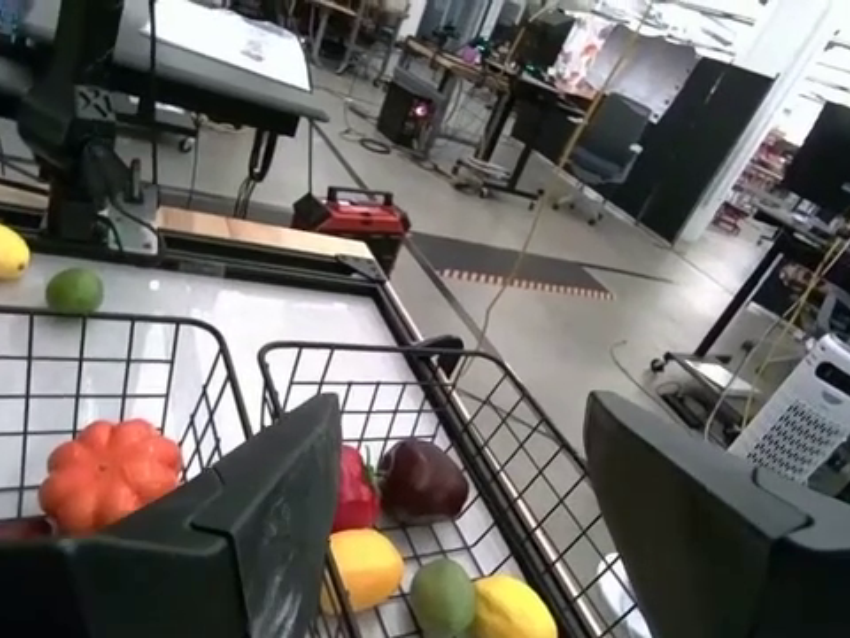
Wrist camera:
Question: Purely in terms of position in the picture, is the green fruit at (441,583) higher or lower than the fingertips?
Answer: The green fruit at (441,583) is lower in the picture.

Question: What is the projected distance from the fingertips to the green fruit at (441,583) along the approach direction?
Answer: Something like 215 mm.

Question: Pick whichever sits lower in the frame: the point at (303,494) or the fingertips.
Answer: In the frame, the point at (303,494) appears lower than the fingertips.

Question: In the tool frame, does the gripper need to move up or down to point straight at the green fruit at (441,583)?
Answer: Move the gripper down.

